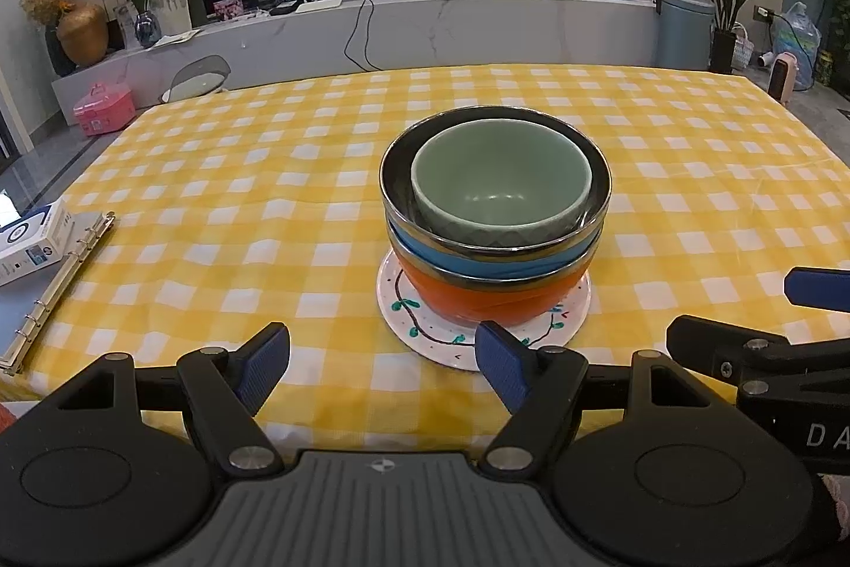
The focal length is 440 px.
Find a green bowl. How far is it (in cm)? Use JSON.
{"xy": [502, 182], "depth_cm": 20.2}
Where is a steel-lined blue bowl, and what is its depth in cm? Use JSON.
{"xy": [482, 269], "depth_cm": 18.0}
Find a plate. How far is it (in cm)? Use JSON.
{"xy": [437, 338], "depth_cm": 25.3}
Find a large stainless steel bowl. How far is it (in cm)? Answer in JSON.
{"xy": [397, 192], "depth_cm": 20.0}
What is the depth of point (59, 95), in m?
1.85
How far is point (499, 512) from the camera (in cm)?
5.0
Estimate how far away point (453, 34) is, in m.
1.59
